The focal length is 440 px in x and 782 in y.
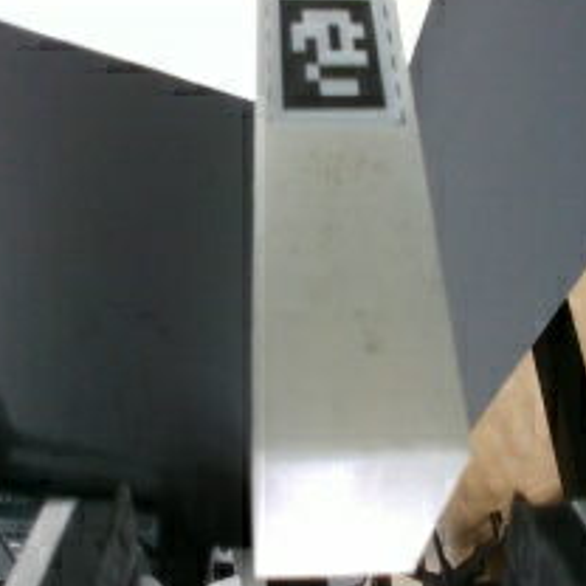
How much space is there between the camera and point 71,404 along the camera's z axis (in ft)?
1.122

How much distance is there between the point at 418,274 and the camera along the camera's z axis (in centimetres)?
7.2

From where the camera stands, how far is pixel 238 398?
34.6 centimetres

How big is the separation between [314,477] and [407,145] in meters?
0.040

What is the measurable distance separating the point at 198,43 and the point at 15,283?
0.591 feet

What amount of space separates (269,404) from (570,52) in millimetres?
202

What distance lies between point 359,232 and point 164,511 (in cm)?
42.0

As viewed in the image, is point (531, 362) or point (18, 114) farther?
point (531, 362)

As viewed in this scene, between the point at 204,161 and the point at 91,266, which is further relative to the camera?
the point at 91,266

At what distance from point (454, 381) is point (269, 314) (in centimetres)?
2.8

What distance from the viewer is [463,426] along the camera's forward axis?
0.064m

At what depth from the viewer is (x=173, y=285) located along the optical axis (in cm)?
27.6

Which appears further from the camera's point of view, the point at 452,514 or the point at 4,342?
the point at 452,514

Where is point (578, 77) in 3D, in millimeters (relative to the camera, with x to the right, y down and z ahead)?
(134, -57, 209)

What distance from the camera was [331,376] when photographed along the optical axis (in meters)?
0.065

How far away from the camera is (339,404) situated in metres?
0.063

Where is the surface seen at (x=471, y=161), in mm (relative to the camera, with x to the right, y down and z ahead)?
(93, -38, 233)

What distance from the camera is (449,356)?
0.067m

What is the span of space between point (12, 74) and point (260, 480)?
0.642 ft

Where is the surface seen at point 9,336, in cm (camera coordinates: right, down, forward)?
(-18.9, 1.6, 29.8)

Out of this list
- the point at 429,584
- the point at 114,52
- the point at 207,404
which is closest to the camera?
the point at 114,52

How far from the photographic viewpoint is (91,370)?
1.048 ft

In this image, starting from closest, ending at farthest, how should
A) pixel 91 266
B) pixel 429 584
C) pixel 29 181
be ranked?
pixel 29 181, pixel 91 266, pixel 429 584
